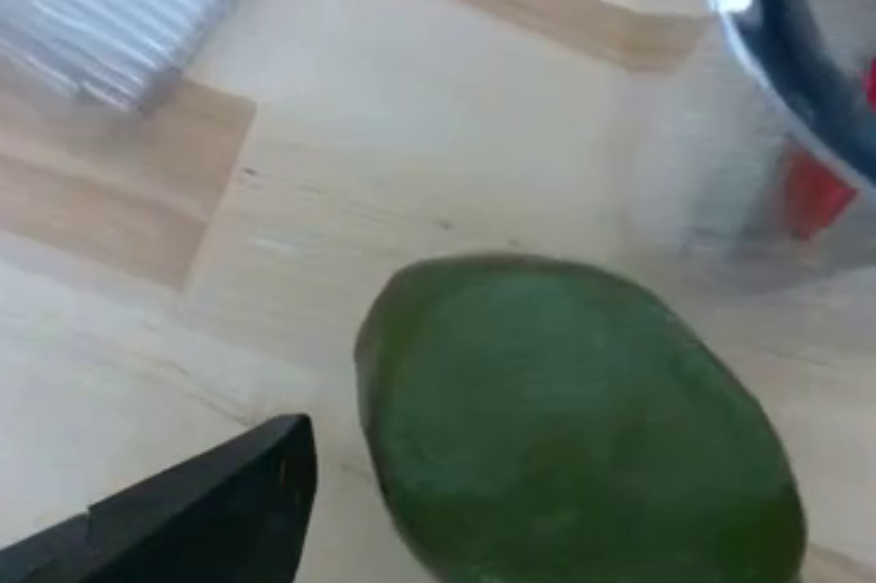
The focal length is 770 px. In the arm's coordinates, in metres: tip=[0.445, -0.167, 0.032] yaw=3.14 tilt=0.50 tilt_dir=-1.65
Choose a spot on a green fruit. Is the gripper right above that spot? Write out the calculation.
Green fruit: pixel (582, 467)
Spot straight below the gripper: (602, 454)
Offset right in the image ≈ -0.004 m
Offset up in the image ≈ -0.002 m
Image right, in the arm's axes = (cos(yaw), sin(yaw)) = (cos(3.14), sin(3.14)) = (-1.000, 0.002)
Image up, in the arm's axes = (-sin(yaw), cos(yaw)) = (-0.002, -1.000)
Move = offset right * image right + offset up * image up = -0.004 * (-1.000, 0.002) + (-0.002) * (-0.002, -1.000) = (0.004, 0.002) m
Target = tip + move = (0.445, -0.167) + (0.004, 0.002) = (0.449, -0.165) m
Length of the move = sqrt(0.004^2 + 0.002^2) = 0.004 m
Lined up (within 0.02 m)? 0.004 < 0.02, so yes
